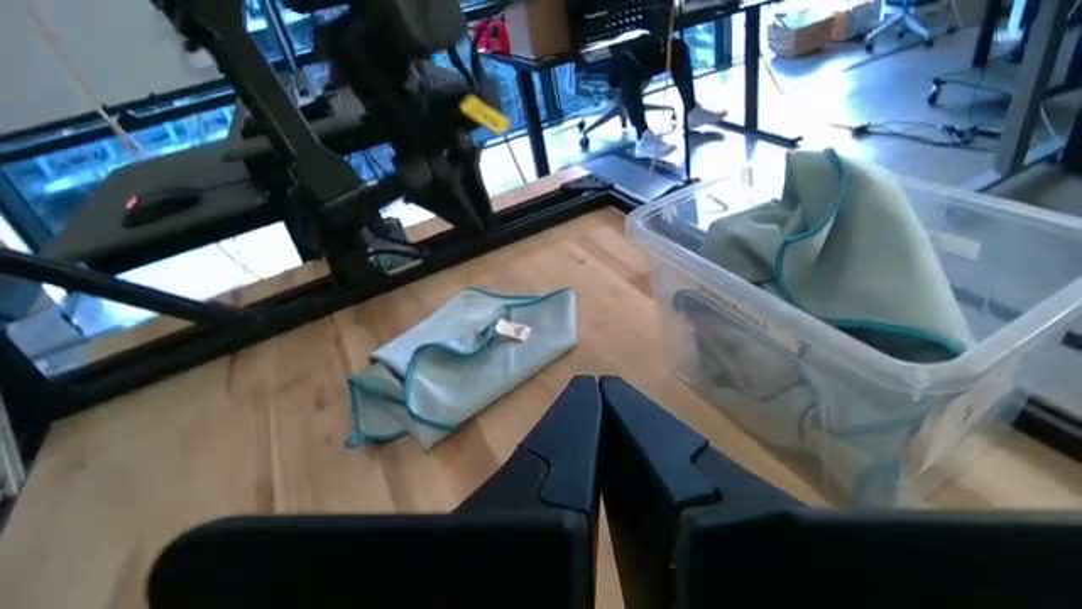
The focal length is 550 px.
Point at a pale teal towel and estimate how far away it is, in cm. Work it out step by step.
Position in the image: (452, 364)
Endpoints: (351, 435), (556, 291)
Span in the image = sqrt((556 - 351)^2 + (435 - 291)^2) = 251 px
True span ≈ 25.3 cm
Depth = focal length * true span / span in the image = 550 * 25.3 / 251 = 55.4 cm
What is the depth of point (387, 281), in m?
0.714
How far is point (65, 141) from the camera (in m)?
2.681
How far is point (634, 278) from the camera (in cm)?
63.7
